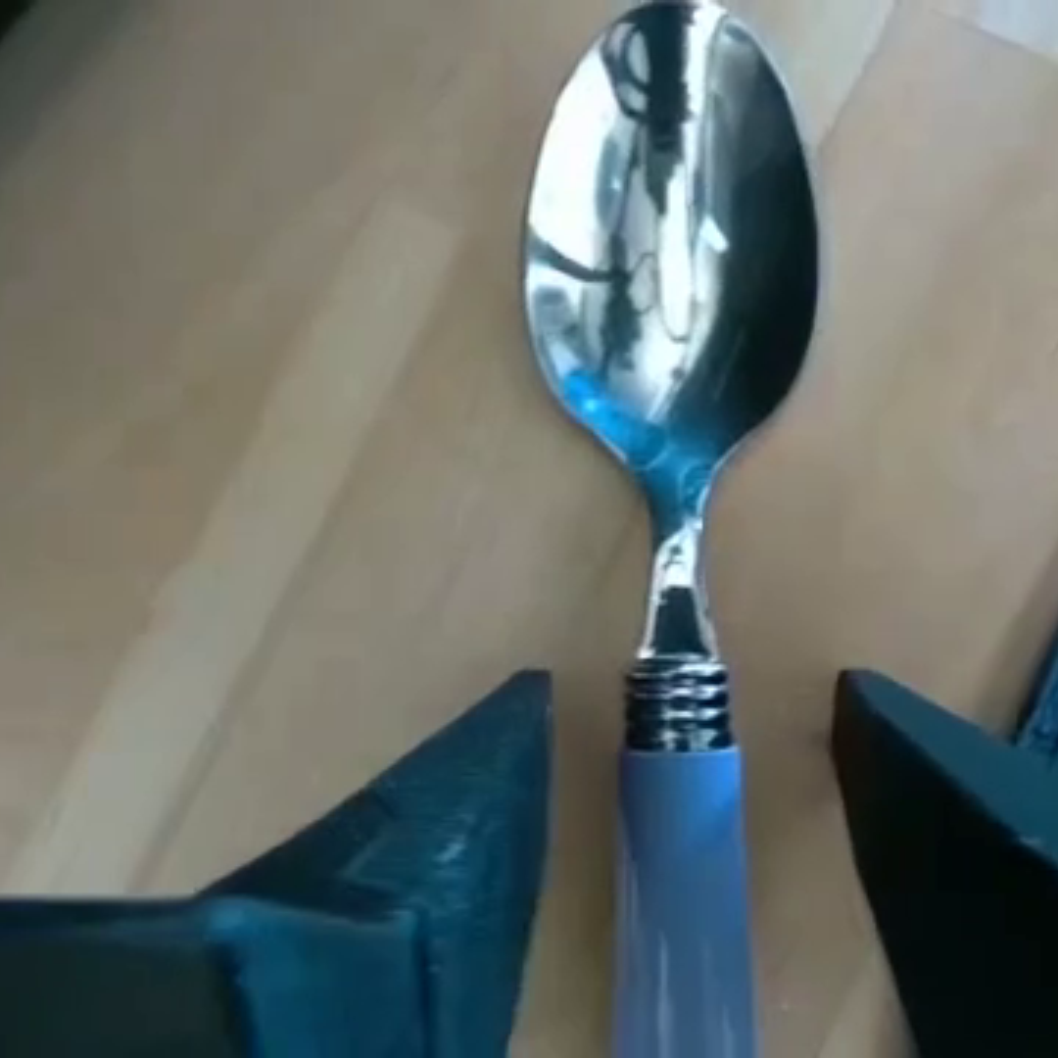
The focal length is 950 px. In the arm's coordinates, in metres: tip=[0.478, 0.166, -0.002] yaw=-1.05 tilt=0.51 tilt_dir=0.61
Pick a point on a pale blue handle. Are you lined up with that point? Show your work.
Pale blue handle: at (683, 886)
Spot straight below the gripper: (690, 704)
Offset right in the picture ≈ -0.002 m
Offset up in the picture ≈ -0.019 m
Picture right, in the arm's axes = (cos(yaw), sin(yaw)) = (cos(-1.05), sin(-1.05)) = (0.498, -0.867)
Picture up, in the arm's axes = (-sin(yaw), cos(yaw)) = (0.867, 0.498)
Move = offset right × picture right + offset up × picture up = -0.002 × (0.498, -0.867) + (-0.019) × (0.867, 0.498) = (-0.017, -0.008) m
Goal = tip + move = (0.478, 0.166) + (-0.017, -0.008) = (0.461, 0.158) m
Length of the move = √((-0.017)² + (-0.008)²) = 0.019 m
Lined up (within 0.02 m)? 0.019 < 0.02, so yes
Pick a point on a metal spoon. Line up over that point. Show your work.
Metal spoon: at (668, 268)
Spot straight below the gripper: (690, 704)
Offset right in the picture ≈ -0.002 m
Offset up in the picture ≈ 0.049 m
Picture right, in the arm's axes = (cos(yaw), sin(yaw)) = (cos(-1.05), sin(-1.05)) = (0.498, -0.867)
Picture up, in the arm's axes = (-sin(yaw), cos(yaw)) = (0.867, 0.498)
Move = offset right × picture right + offset up × picture up = -0.002 × (0.498, -0.867) + 0.049 × (0.867, 0.498) = (0.041, 0.026) m
Goal = tip + move = (0.478, 0.166) + (0.041, 0.026) = (0.519, 0.192) m
Length of the move = √(0.041² + 0.026²) = 0.049 m
Lined up before the move (within 0.02 m)? 0.049 ≥ 0.02, so no
